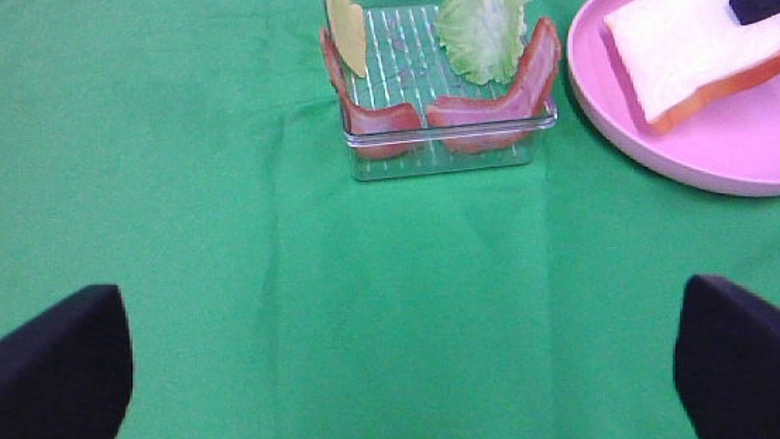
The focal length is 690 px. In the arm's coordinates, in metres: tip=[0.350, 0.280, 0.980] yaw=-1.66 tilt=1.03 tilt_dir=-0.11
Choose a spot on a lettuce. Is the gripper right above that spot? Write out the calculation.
Lettuce: pixel (481, 27)
Where the gripper would land: below the picture
Error right in the picture ≈ 0.070 m
Error up in the picture ≈ 0.324 m
Picture right, in the arm's axes = (cos(yaw), sin(yaw)) = (cos(-1.66), sin(-1.66)) = (-0.089, -0.996)
Picture up, in the arm's axes = (-sin(yaw), cos(yaw)) = (0.996, -0.089)
Move = error right × picture right + error up × picture up = 0.070 × (-0.089, -0.996) + 0.324 × (0.996, -0.089) = (0.316, -0.099) m
Goal = tip + move = (0.350, 0.280) + (0.316, -0.099) = (0.666, 0.181) m
Length of the move = √(0.316² + (-0.099)²) = 0.331 m
Lined up (within 0.02 m)? 0.331 ≥ 0.02, so no
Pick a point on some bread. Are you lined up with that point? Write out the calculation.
Bread: pixel (684, 48)
Where the gripper would land: below the picture
Error right in the picture ≈ 0.201 m
Error up in the picture ≈ 0.291 m
Picture right, in the arm's axes = (cos(yaw), sin(yaw)) = (cos(-1.66), sin(-1.66)) = (-0.089, -0.996)
Picture up, in the arm's axes = (-sin(yaw), cos(yaw)) = (0.996, -0.089)
Move = error right × picture right + error up × picture up = 0.201 × (-0.089, -0.996) + 0.291 × (0.996, -0.089) = (0.272, -0.226) m
Goal = tip + move = (0.350, 0.280) + (0.272, -0.226) = (0.622, 0.054) m
Length of the move = √(0.272² + (-0.226)²) = 0.354 m
Lined up (within 0.02 m)? 0.354 ≥ 0.02, so no
